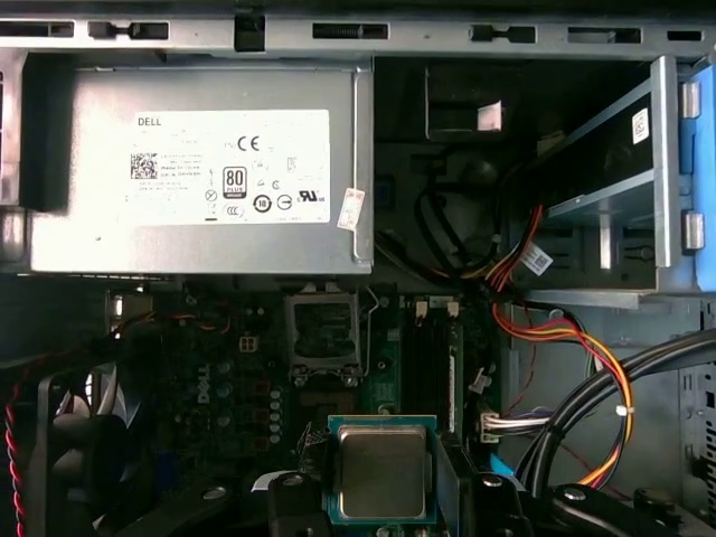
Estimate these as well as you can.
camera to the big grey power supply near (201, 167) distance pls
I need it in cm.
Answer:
Roughly 16.6 cm from the viewpoint.
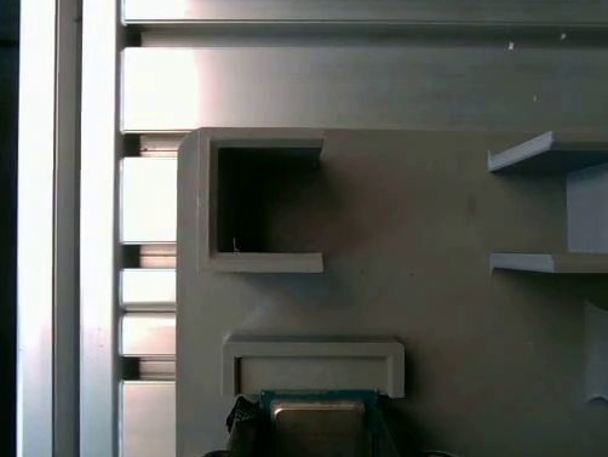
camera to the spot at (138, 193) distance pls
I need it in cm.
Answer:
Roughly 17.0 cm from the viewpoint.
